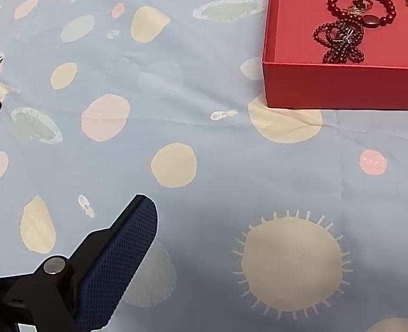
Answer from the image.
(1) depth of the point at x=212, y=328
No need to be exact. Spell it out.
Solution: One hundred eighty-five millimetres
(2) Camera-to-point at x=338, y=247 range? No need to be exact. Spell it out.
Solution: One hundred eighty-six millimetres
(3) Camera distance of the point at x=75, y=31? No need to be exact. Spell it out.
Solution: Three hundred thirty-five millimetres
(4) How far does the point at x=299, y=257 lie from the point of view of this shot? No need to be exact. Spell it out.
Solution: One hundred ninety millimetres
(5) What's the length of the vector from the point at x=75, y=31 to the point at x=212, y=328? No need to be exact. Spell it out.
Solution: Three hundred twenty-five millimetres
